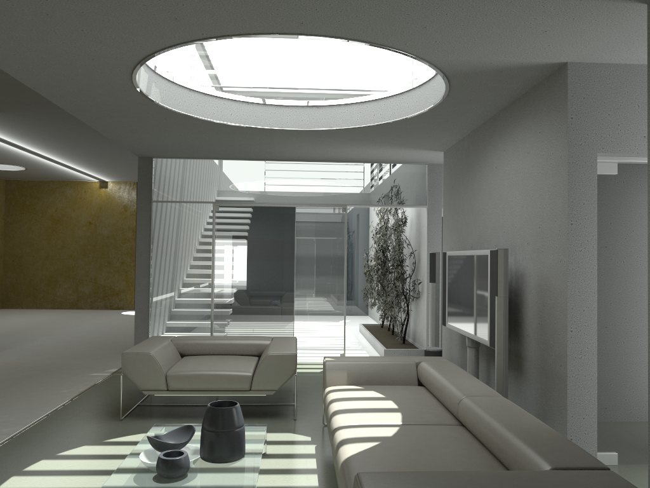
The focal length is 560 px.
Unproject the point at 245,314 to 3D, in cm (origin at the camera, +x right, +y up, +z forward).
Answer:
(-105, -94, 748)

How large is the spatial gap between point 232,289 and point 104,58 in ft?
13.6

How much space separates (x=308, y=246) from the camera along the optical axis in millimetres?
7544

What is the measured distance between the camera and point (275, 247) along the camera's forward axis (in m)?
7.52

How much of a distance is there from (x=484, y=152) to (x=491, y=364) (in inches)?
78.1

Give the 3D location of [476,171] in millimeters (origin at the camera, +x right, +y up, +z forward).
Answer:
(1505, 723, 5596)

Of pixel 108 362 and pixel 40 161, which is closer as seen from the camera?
pixel 108 362

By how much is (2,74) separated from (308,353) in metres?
4.82

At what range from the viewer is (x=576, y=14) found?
301 cm

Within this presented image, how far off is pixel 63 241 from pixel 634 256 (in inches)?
541

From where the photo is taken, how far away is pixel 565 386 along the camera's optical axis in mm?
3686

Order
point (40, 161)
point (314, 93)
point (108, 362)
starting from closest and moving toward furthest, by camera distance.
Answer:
point (314, 93) → point (108, 362) → point (40, 161)

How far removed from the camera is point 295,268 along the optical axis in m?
7.53

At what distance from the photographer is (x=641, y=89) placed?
3.74m

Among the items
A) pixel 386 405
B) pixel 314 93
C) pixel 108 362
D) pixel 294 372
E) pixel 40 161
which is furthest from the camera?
pixel 40 161

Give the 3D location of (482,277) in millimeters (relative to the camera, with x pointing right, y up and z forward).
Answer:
(1311, -277, 4679)

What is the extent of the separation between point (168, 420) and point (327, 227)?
3570mm

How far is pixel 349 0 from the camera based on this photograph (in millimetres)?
2879

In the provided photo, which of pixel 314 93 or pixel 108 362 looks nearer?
pixel 314 93

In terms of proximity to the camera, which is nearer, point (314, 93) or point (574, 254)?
point (574, 254)

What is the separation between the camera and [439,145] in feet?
21.4

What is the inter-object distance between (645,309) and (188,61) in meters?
3.92

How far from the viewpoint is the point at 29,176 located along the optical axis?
13.9 m
